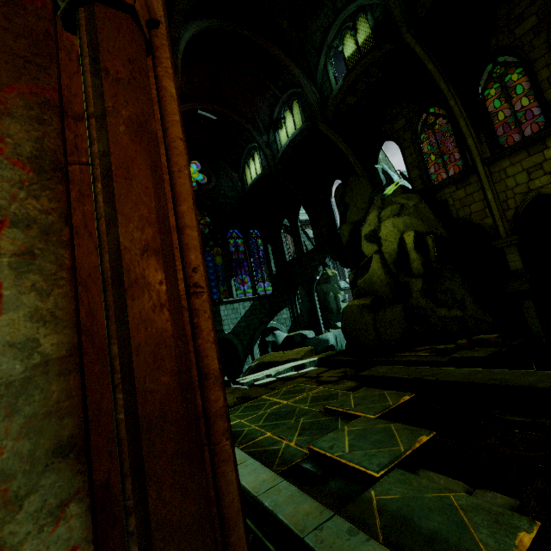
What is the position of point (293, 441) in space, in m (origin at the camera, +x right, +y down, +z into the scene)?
(0.26, 2.46, 4.10)

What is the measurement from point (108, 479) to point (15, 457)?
37 centimetres

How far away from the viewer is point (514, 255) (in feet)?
40.5

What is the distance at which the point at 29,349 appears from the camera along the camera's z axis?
0.62 metres

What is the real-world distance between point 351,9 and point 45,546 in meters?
21.4

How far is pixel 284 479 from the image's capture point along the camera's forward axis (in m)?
2.39

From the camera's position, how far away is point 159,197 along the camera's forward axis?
996mm

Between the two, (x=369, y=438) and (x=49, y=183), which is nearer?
(x=49, y=183)

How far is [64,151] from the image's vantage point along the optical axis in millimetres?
819

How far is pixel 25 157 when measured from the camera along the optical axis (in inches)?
27.6

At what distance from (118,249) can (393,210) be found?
52.7 ft

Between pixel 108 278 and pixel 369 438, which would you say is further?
pixel 369 438

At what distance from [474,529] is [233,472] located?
81.7 inches

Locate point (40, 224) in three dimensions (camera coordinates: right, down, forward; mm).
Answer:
(-584, -127, 686)

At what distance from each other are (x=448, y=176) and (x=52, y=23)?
17.7 meters

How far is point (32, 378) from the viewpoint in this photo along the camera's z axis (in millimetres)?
610

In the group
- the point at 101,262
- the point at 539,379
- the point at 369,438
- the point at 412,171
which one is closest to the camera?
the point at 101,262

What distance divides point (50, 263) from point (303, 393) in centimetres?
672

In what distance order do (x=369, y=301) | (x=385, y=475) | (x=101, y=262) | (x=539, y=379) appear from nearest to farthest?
(x=101, y=262), (x=385, y=475), (x=539, y=379), (x=369, y=301)

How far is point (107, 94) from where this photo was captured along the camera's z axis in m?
0.96

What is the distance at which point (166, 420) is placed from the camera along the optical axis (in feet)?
2.68

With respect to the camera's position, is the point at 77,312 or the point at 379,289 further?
the point at 379,289

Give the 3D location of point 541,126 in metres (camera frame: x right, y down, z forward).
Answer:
(22.05, -12.29, 22.80)
